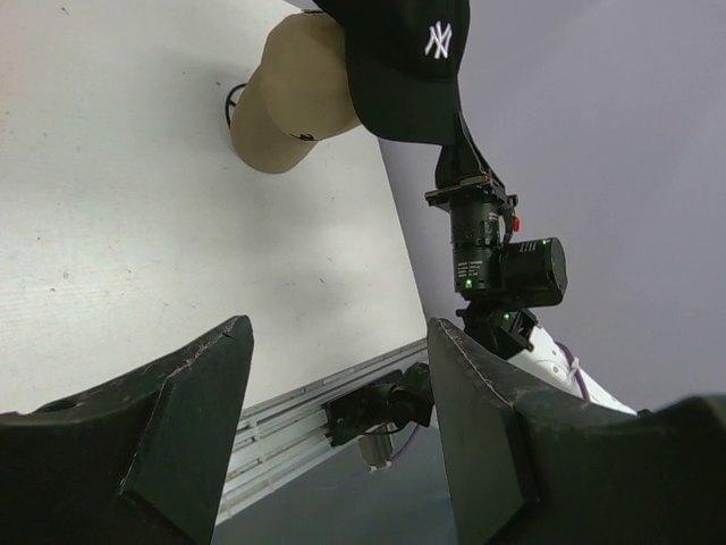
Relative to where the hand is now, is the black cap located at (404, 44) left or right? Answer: From what I can see, right.
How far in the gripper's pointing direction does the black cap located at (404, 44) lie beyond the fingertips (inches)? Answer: Close to 15.4 inches.
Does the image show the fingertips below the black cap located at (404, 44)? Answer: Yes.
